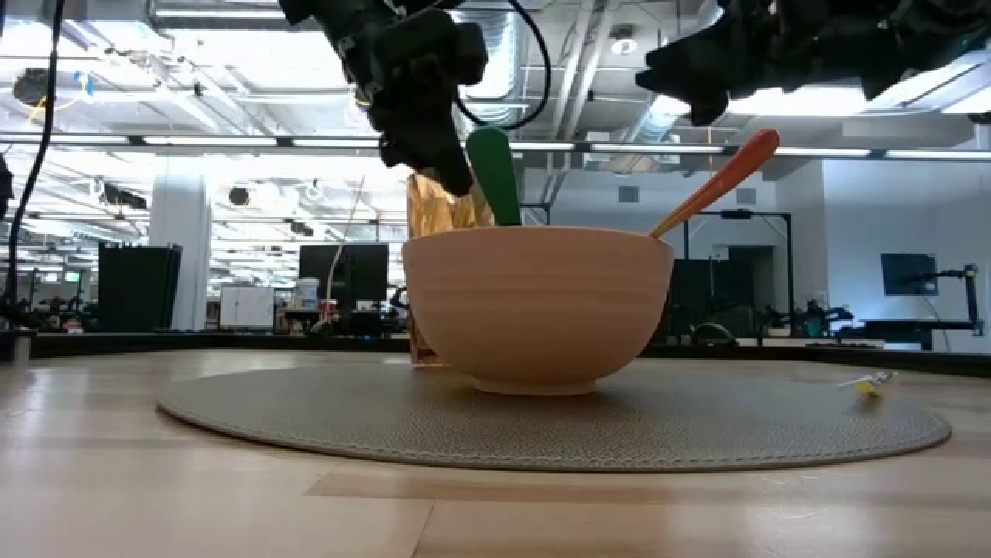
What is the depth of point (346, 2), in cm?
39.1
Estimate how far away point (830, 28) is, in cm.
42.0
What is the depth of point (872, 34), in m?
0.419
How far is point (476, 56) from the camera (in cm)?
41.0
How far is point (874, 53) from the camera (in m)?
0.424
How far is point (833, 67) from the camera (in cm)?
43.1
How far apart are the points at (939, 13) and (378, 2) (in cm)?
44.3
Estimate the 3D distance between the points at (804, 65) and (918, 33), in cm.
8.8
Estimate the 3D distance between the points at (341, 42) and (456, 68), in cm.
9.3
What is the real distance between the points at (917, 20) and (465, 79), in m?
0.371
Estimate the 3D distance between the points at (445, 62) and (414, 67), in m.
0.072
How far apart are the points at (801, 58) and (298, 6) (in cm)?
42.0
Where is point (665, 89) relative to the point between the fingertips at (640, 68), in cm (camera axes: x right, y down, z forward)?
2.8, 1.1, 1.8
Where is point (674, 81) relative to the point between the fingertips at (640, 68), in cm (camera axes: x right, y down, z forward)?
3.7, 0.4, 1.9
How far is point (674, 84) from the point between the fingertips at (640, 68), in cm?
4.2
